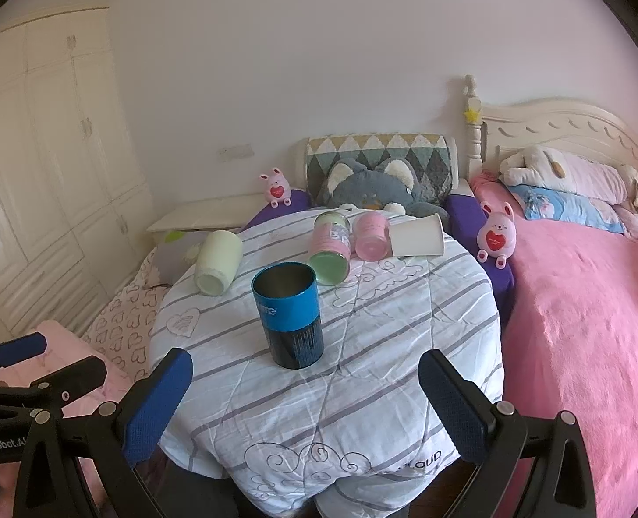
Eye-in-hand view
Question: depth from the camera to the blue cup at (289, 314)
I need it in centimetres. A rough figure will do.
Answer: Close to 25 centimetres.

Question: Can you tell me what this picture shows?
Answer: A bedroom where black and blue robot grippers face a round surface covered with a striped white quilt and holding several cups, with a pink-covered bed to the right and white wardrobes to the left.

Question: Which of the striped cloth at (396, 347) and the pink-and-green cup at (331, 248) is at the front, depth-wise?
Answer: It's the striped cloth.

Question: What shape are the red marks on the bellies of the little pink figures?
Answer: Heart-shaped.

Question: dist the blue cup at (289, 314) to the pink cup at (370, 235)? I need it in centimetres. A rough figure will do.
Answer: Close to 23 centimetres.

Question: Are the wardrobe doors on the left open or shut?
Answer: The wardrobe doors are shut.

